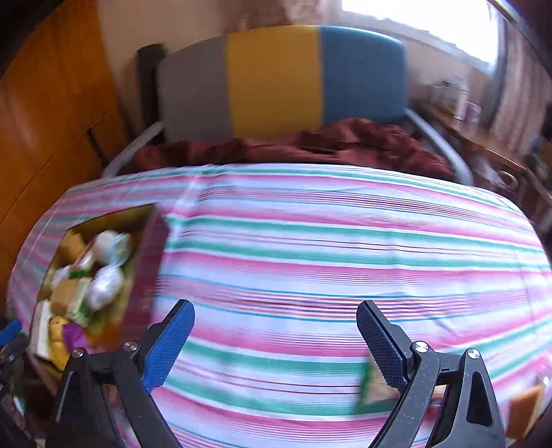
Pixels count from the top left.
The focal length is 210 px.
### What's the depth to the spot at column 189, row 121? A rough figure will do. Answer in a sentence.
The range from the camera to the spot at column 189, row 121 is 32 in.

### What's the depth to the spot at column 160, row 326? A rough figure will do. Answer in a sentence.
The range from the camera to the spot at column 160, row 326 is 3 in.

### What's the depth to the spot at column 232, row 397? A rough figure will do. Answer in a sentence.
The range from the camera to the spot at column 232, row 397 is 6 in.

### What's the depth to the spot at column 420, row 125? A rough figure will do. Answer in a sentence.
The range from the camera to the spot at column 420, row 125 is 22 in.

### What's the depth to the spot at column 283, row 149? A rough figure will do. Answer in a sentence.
The range from the camera to the spot at column 283, row 149 is 16 in.

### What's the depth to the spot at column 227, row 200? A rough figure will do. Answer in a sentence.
The range from the camera to the spot at column 227, row 200 is 13 in.

